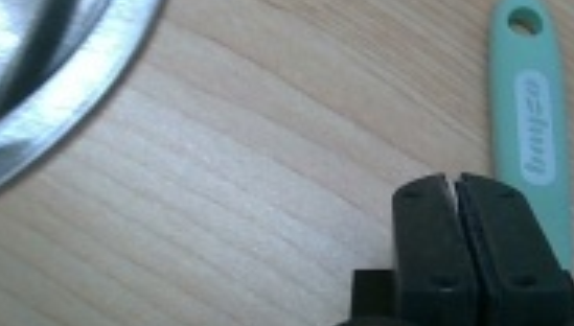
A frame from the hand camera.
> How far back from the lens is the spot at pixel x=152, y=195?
About 13.5 cm from the camera.
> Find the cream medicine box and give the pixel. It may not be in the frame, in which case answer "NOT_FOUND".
NOT_FOUND
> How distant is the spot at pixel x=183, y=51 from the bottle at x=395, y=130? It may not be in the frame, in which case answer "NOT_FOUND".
NOT_FOUND
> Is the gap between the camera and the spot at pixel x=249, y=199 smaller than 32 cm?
Yes.
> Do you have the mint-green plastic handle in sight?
Yes.
